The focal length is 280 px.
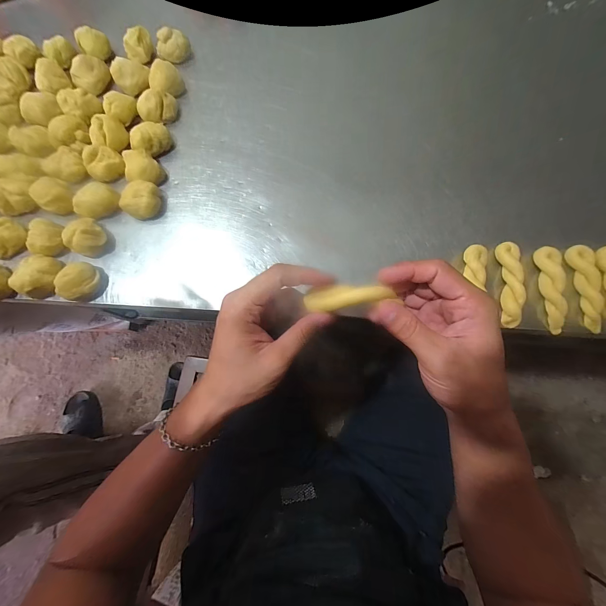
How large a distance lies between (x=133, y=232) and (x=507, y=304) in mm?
456

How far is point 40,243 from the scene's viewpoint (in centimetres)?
31.6

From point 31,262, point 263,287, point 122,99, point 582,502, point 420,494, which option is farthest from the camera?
point 582,502

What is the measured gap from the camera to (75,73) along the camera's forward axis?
37.1cm

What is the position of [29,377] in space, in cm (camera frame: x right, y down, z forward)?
(-98.9, 27.1, 101.4)

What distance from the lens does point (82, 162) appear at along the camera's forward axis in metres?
0.354

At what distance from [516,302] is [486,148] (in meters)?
0.227

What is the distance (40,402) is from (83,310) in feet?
1.371

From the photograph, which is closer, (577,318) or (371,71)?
(577,318)

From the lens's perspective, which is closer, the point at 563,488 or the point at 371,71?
the point at 371,71

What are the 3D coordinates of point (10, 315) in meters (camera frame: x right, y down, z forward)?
(-0.735, 0.032, 0.703)

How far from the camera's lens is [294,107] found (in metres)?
0.391

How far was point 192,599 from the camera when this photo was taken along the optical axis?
36.1 centimetres

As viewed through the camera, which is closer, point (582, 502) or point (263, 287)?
point (263, 287)

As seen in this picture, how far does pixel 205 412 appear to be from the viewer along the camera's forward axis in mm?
241

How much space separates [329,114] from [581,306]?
0.398m

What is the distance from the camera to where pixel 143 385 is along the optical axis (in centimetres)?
104.5

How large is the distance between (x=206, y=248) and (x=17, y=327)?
2.500 ft

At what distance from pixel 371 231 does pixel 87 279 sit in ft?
1.109

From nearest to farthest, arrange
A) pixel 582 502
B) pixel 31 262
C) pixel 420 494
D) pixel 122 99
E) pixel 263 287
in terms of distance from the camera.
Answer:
pixel 263 287, pixel 31 262, pixel 122 99, pixel 420 494, pixel 582 502

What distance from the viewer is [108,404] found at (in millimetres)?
1013

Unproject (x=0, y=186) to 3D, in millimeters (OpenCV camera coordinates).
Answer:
(-355, -137, 328)

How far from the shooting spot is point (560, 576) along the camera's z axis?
233 mm
